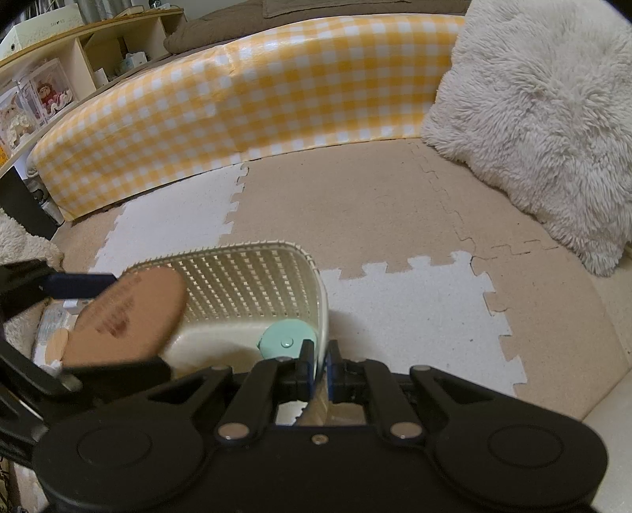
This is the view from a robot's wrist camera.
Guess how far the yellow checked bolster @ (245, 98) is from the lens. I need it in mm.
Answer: Around 388 mm.
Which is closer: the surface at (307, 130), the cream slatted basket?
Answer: The cream slatted basket.
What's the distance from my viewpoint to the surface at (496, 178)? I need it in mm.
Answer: Around 321 mm.
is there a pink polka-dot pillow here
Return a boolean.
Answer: False
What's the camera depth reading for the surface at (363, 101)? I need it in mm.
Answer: Around 416 mm.
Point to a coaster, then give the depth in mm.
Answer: (126, 315), 125 mm
